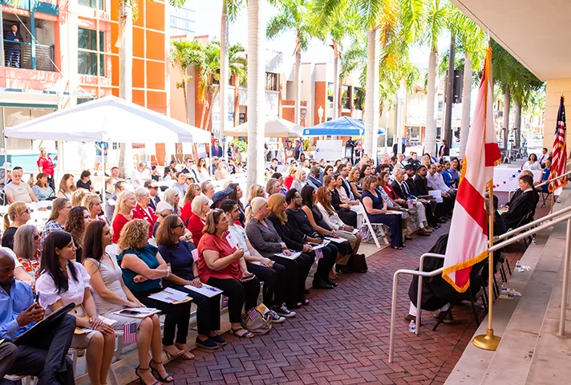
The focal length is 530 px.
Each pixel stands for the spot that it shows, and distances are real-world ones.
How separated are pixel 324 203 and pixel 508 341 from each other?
501 centimetres

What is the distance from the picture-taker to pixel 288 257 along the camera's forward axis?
759 cm

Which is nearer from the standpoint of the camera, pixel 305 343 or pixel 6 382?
pixel 6 382

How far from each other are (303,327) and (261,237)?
4.77 feet

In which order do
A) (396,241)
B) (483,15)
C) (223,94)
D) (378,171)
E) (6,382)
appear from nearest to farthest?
(6,382)
(483,15)
(396,241)
(378,171)
(223,94)

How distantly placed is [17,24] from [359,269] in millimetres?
22832

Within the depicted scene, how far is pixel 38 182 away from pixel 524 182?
1041cm

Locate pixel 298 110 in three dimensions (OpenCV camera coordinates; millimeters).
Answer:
(1030, -6399, 41469)

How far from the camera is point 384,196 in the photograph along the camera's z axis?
484 inches

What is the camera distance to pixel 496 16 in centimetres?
958

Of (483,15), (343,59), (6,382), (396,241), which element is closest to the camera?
(6,382)

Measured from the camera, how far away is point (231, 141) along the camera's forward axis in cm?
3666

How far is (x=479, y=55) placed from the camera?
24.6 meters

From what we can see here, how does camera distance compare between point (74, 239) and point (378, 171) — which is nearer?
point (74, 239)

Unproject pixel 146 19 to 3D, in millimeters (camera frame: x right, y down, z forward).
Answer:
(-8052, -10002, 30828)

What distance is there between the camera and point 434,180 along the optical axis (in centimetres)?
1555

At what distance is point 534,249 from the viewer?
1023cm

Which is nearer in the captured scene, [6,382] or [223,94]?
[6,382]

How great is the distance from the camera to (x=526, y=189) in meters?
10.8

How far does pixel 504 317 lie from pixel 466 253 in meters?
1.52

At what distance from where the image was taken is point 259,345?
6.27 meters

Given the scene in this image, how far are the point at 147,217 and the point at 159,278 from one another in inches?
108

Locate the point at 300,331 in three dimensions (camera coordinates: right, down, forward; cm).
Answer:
(19, 177, 676)
